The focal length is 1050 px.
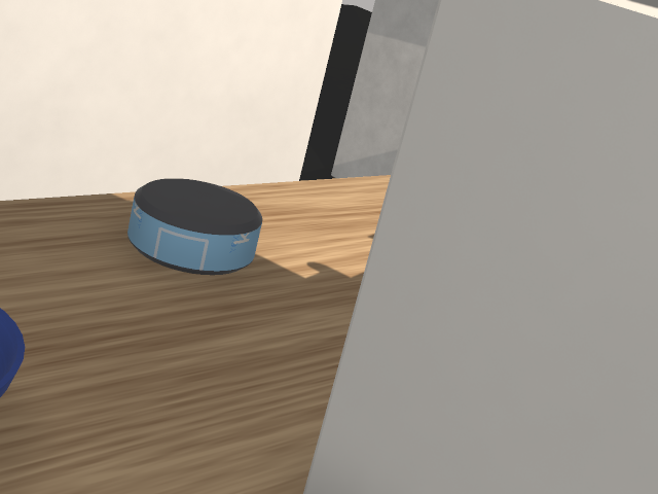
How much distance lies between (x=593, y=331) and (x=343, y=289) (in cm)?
33.1

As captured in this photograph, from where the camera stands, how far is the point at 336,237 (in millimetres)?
784

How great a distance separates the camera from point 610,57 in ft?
1.169

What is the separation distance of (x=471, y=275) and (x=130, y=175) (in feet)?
2.077

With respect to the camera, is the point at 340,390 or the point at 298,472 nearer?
the point at 340,390

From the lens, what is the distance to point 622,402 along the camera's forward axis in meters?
0.378

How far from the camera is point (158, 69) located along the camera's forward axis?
95.1 centimetres

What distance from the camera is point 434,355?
416 mm

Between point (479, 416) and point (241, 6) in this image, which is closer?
point (479, 416)

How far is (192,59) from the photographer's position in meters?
0.972

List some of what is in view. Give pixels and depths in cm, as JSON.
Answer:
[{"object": "can", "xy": [194, 226], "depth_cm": 65.0}]

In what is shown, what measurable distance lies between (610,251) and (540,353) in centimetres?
4.8

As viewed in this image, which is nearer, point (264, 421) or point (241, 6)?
point (264, 421)

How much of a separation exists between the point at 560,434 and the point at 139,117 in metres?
0.651

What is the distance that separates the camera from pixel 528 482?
0.405m

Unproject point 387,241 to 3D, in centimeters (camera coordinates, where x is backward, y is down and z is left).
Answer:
(-41.8, -0.2, -2.3)

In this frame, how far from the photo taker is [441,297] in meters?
0.410

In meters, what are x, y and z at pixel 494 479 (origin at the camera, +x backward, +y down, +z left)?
(-0.413, 0.091, -0.065)
